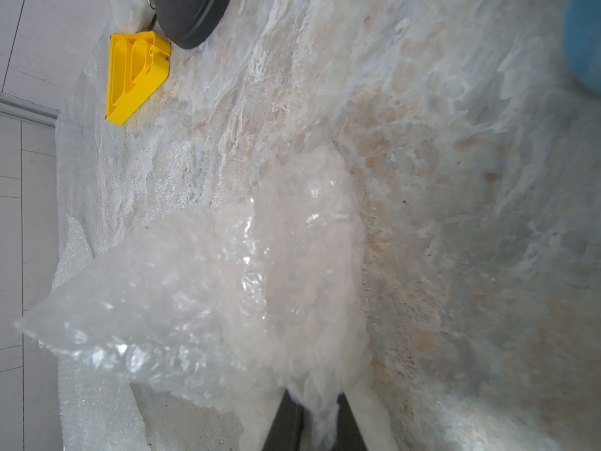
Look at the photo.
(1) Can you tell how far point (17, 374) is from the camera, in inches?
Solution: 19.7 in
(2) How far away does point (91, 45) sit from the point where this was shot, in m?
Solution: 0.477 m
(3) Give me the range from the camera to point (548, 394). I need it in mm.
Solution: 87 mm
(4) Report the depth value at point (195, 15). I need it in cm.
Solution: 22.2 cm
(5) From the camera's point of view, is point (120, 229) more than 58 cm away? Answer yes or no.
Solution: No
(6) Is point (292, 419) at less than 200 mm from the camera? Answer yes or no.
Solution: Yes
